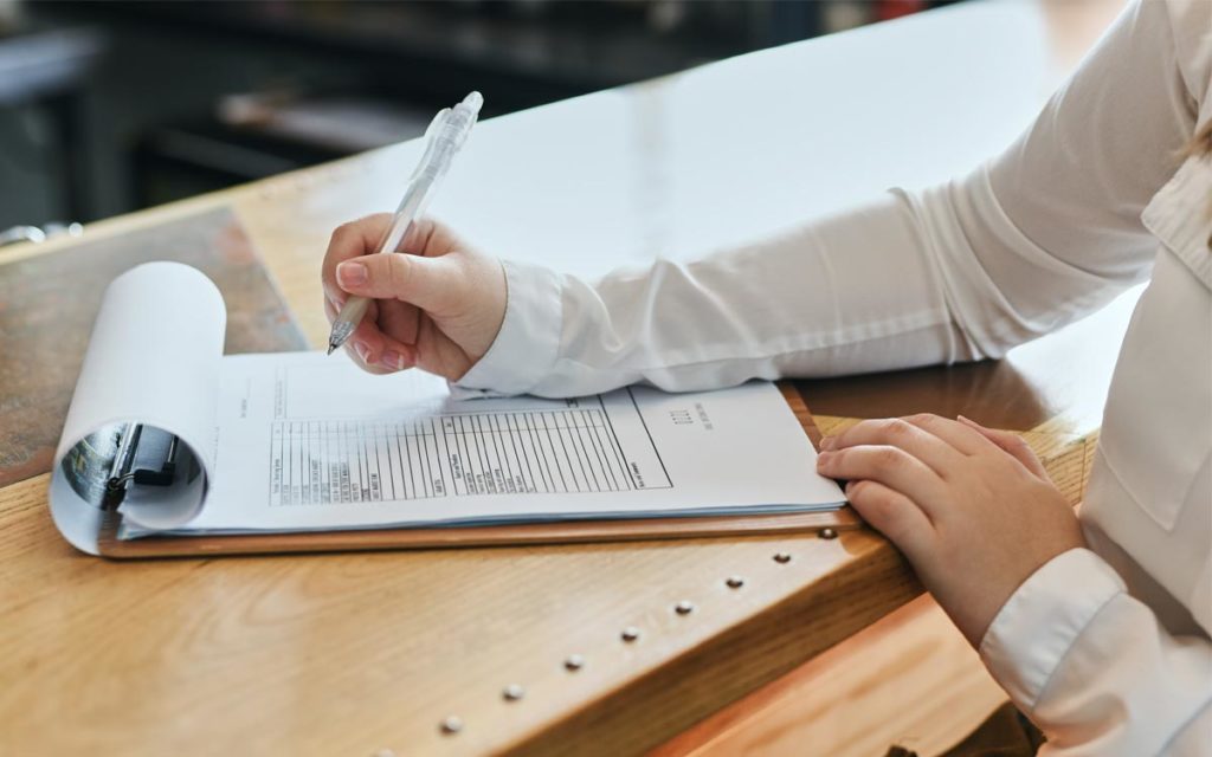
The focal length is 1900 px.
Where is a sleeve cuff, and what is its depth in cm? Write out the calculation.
Pixel: (1046, 621)
Edge pixels: (1000, 684), (1097, 556)
Size in pixels = sqrt((1097 - 1000)^2 + (684 - 556)^2) = 161 px
Actual size ≈ 6.3 cm
Depth = focal length * actual size / size in pixels = 1900 * 6.3 / 161 = 74.3 cm
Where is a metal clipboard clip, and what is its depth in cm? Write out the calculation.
Pixel: (141, 473)
Edge pixels: (101, 508), (171, 434)
Size in pixels = sqrt((171 - 101)^2 + (508 - 434)^2) = 102 px
Actual size ≈ 4.1 cm
Depth = focal length * actual size / size in pixels = 1900 * 4.1 / 102 = 76.4 cm
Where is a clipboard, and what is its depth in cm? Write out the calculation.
Pixel: (497, 534)
Edge pixels: (103, 551), (849, 509)
Size in pixels = sqrt((849 - 103)^2 + (551 - 509)^2) = 747 px
Actual size ≈ 29.3 cm
Depth = focal length * actual size / size in pixels = 1900 * 29.3 / 747 = 74.5 cm
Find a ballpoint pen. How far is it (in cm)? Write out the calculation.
Pixel: (416, 196)
Edge pixels: (331, 354), (474, 92)
Size in pixels = sqrt((474 - 331)^2 + (354 - 92)^2) = 298 px
Actual size ≈ 13.2 cm
Depth = focal length * actual size / size in pixels = 1900 * 13.2 / 298 = 84.2 cm
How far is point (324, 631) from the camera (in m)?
0.69
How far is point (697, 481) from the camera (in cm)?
78.3
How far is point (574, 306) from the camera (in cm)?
86.3
